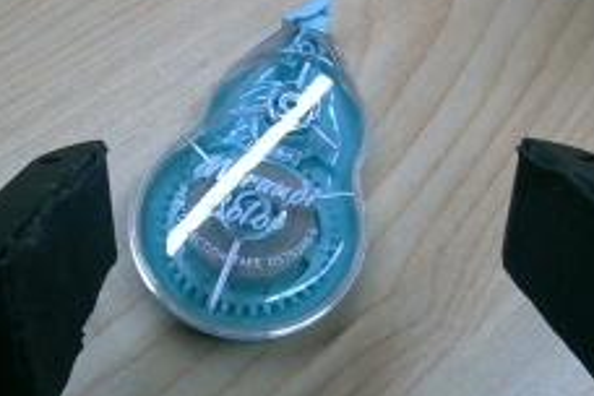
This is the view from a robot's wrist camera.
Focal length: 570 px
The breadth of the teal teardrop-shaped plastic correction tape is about 4.6 centimetres.
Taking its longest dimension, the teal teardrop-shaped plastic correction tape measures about 6.6 centimetres.
